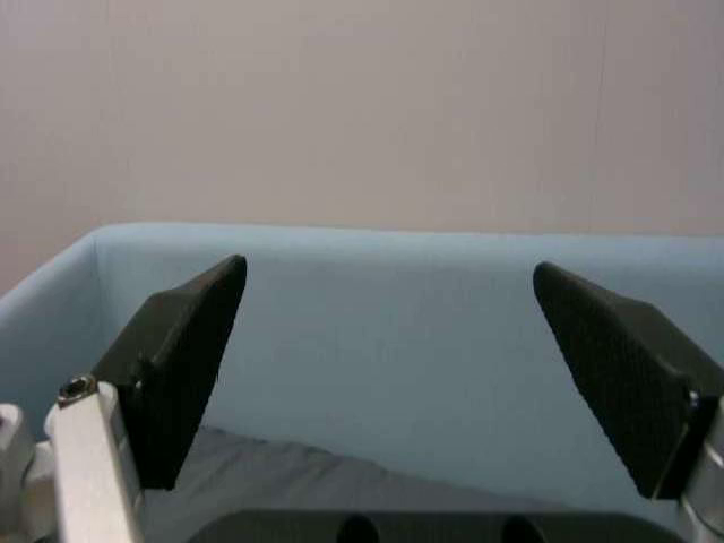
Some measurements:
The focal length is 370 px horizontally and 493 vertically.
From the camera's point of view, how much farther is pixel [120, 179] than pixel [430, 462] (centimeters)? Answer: 24.4
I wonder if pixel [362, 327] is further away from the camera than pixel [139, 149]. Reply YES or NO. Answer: NO
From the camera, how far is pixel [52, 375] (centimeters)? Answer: 87.5
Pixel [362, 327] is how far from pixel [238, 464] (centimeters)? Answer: 37.5
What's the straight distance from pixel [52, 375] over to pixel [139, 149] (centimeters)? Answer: 47.6
